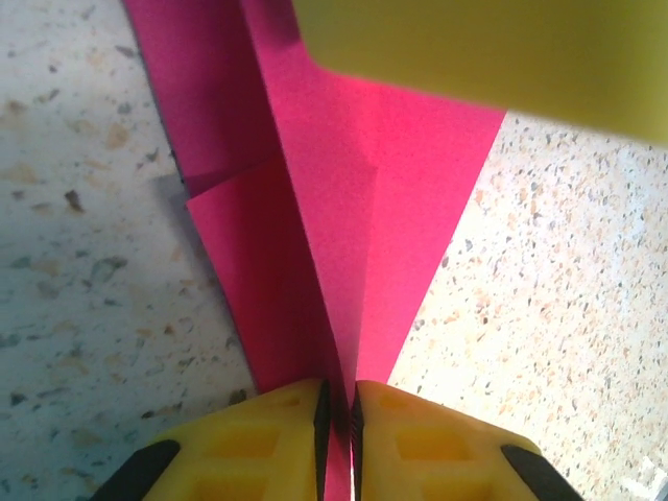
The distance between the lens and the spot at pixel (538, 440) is 15.0 centimeters.
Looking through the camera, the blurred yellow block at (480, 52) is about 3.1 centimeters away.
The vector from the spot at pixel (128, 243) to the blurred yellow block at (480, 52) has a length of 6.2 centimeters.
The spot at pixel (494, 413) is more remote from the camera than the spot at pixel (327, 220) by 5.7 centimeters.
